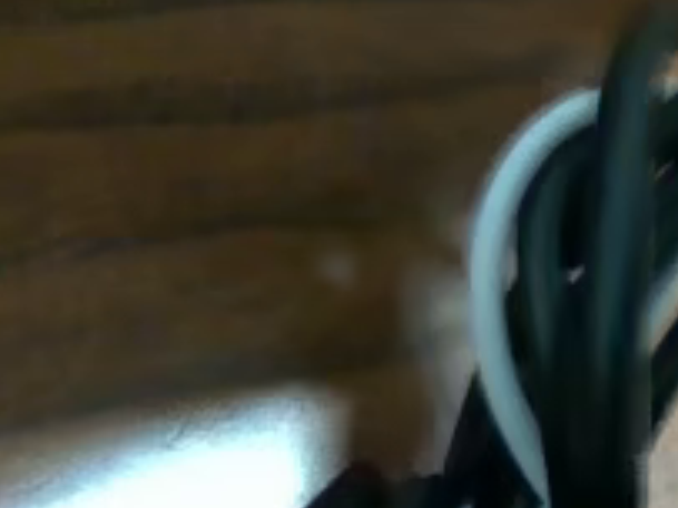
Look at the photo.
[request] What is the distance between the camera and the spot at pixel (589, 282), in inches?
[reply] 3.5 inches
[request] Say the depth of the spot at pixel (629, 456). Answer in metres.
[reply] 0.088 metres
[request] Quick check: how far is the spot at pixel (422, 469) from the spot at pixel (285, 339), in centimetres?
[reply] 2.3 centimetres
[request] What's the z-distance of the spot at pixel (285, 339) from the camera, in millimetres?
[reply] 113 millimetres
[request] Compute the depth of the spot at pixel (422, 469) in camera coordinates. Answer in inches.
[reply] 4.8 inches
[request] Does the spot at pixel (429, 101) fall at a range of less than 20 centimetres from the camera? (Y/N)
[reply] Y
